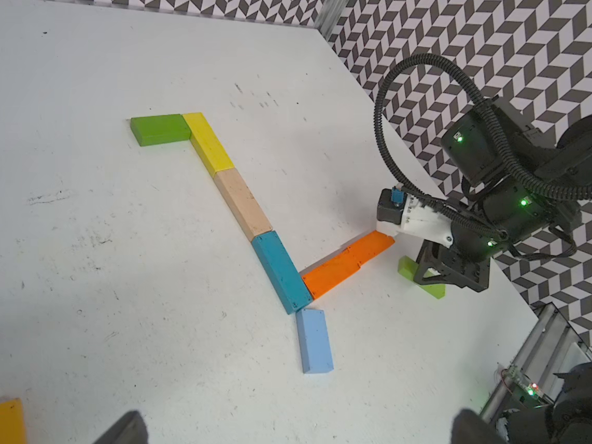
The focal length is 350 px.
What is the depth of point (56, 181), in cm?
33.8
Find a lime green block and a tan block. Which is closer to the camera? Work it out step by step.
Lime green block: pixel (407, 267), depth ≈ 48.1 cm
Tan block: pixel (235, 191), depth ≈ 42.0 cm
Comparison: 42.0 < 48.1
Closer: tan block
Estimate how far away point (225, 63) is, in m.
0.574
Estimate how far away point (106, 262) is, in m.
0.319
